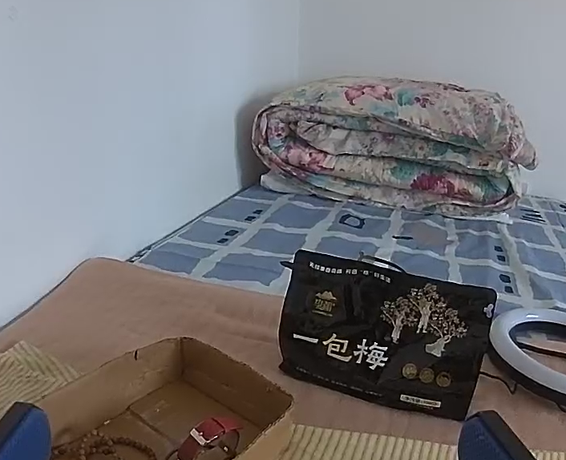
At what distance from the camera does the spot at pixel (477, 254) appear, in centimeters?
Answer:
~102.3 centimeters
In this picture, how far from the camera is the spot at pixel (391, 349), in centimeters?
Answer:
~53.0 centimeters
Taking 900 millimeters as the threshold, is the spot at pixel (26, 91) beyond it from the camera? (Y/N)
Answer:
N
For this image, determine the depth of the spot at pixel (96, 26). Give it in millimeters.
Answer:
~733 millimeters
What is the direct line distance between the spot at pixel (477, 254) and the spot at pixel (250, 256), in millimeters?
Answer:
~495 millimeters
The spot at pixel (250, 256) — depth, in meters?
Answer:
~0.935 meters
